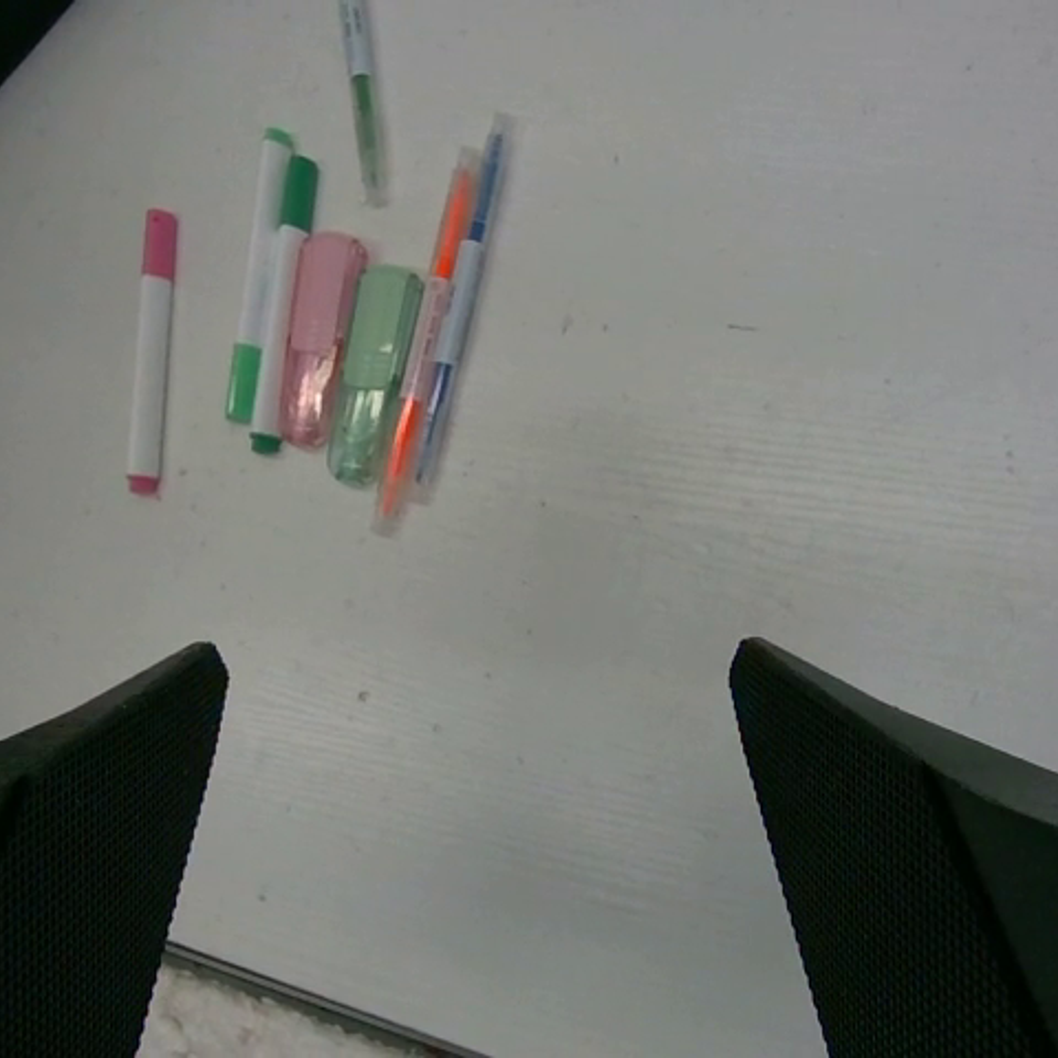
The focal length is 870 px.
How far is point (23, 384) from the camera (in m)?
0.389
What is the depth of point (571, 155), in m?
0.328
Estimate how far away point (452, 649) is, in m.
0.324
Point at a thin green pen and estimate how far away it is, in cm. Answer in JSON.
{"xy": [362, 65], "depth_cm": 35.2}
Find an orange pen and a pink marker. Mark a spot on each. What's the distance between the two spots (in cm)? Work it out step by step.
Orange pen: at (455, 225), depth ~ 33.3 cm
Pink marker: at (162, 225), depth ~ 36.8 cm
Offset in the image plane ~ 12.7 cm
Depth offset = 36.8 - 33.3 = 3.5 cm
Distance = sqrt(offset in the image plane**2 + depth offset**2) = sqrt(12.7**2 + 3.5**2) = 13.2 cm
